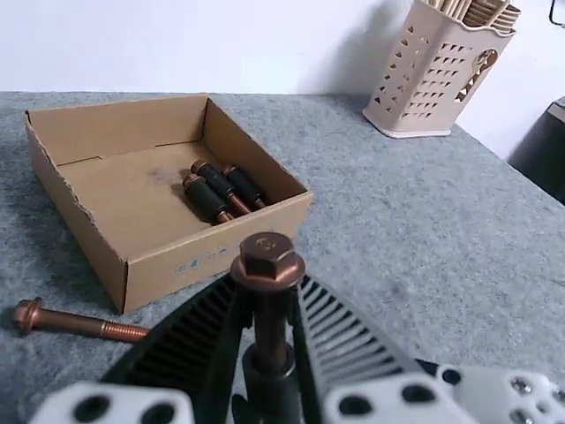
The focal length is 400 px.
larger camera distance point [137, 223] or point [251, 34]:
Point [251, 34]
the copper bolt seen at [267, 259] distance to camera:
104mm
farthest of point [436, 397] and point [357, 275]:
Point [357, 275]
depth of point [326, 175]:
427mm
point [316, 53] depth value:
528mm
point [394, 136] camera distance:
542mm
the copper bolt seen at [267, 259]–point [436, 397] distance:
49mm
